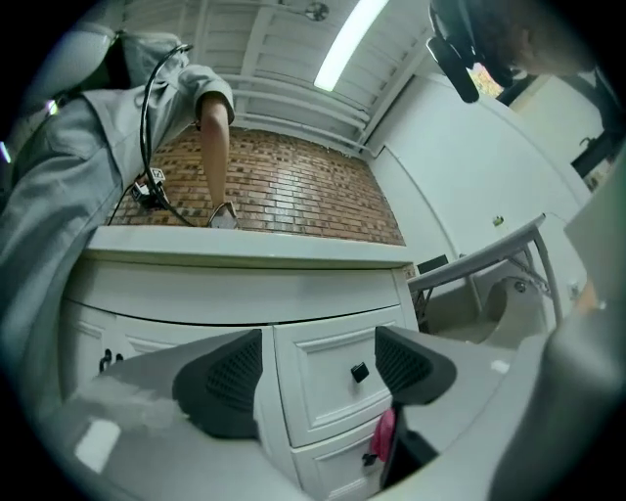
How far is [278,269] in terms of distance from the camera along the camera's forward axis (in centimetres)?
25.8

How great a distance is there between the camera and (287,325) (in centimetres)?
22.0

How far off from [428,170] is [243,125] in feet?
5.97

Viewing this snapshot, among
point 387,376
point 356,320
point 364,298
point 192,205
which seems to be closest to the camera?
point 387,376

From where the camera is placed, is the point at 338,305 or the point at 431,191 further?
the point at 431,191

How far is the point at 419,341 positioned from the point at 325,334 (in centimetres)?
20.3

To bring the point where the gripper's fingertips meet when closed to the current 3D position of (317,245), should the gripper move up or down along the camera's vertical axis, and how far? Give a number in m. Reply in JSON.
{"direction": "up", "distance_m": 0.066}

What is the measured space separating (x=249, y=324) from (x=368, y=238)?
3.302ft

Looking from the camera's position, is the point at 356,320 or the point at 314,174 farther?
the point at 314,174

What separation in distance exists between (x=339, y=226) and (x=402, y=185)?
0.88 m

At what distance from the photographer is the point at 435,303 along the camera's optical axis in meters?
0.87

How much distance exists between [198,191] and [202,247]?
0.86m

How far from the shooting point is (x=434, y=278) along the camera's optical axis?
0.49m

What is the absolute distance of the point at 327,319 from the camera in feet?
0.80

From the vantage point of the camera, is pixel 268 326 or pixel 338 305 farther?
pixel 338 305

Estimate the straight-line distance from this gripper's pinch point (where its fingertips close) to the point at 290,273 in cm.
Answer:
16.3

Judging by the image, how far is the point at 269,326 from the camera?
0.699 ft

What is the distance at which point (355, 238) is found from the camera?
1.01m

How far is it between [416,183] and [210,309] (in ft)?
5.16

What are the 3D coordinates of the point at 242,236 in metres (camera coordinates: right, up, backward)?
(-0.118, 0.026, -0.221)

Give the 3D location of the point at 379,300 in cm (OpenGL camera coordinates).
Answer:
(14.0, -10.8, -30.3)

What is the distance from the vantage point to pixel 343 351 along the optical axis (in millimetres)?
232

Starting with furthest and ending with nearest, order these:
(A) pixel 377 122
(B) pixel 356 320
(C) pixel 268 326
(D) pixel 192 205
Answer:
(A) pixel 377 122
(D) pixel 192 205
(B) pixel 356 320
(C) pixel 268 326

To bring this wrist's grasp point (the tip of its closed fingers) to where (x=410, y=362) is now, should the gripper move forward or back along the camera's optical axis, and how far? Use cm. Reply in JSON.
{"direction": "back", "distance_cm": 5.7}

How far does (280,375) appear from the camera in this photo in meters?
0.18

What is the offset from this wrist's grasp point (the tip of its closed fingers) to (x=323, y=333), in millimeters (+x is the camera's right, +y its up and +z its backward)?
(5, -84, -122)

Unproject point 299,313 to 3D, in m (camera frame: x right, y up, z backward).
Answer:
(-0.027, -0.104, -0.238)
